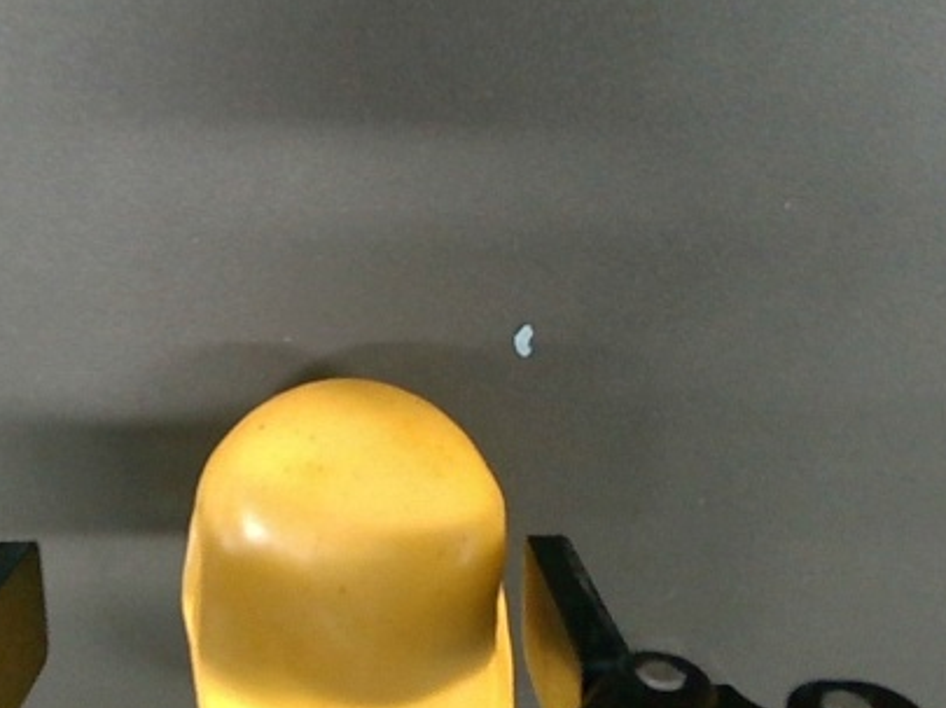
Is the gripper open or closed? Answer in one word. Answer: Open
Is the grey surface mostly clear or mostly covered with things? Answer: The grey surface is mostly clear.
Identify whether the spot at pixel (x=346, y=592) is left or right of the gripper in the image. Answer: That's right.
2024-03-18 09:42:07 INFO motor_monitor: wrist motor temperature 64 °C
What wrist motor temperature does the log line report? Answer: 64 °C
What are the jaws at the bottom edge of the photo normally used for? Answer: Gripping and holding things
